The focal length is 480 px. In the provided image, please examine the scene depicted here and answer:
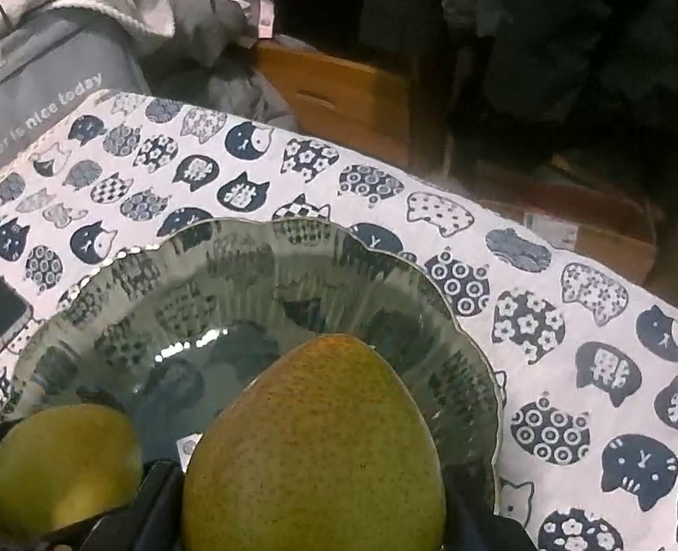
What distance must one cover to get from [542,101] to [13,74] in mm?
537

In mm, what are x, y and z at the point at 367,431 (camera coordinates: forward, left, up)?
(88, -6, -30)

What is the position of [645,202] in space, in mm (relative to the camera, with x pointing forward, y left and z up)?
(596, -449, 125)

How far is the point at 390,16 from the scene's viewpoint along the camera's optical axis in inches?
20.04

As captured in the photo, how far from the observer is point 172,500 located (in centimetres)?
9.2

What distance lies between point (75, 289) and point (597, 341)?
13.21 inches

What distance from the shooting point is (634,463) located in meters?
0.181

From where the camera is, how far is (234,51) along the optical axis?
803 millimetres

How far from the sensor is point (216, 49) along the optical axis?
2.301 feet

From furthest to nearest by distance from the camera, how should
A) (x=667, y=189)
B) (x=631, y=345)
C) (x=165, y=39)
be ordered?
1. (x=667, y=189)
2. (x=165, y=39)
3. (x=631, y=345)

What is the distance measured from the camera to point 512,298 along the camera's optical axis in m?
0.247

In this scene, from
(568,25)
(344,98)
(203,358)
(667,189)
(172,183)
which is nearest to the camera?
(203,358)

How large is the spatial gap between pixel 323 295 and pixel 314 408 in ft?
0.604

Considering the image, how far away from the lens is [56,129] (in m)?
0.400

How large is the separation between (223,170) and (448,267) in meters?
0.181

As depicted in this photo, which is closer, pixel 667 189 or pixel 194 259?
pixel 194 259

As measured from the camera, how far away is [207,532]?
8.1cm

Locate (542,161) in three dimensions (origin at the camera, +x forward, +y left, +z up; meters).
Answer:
(0.704, -0.325, 0.191)

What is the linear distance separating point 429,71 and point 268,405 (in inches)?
27.79

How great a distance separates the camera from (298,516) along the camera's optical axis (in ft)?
0.253

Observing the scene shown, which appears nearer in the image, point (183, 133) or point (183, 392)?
point (183, 392)

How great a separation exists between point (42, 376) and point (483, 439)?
0.785 ft

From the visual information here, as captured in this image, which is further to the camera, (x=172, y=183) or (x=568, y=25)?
(x=568, y=25)
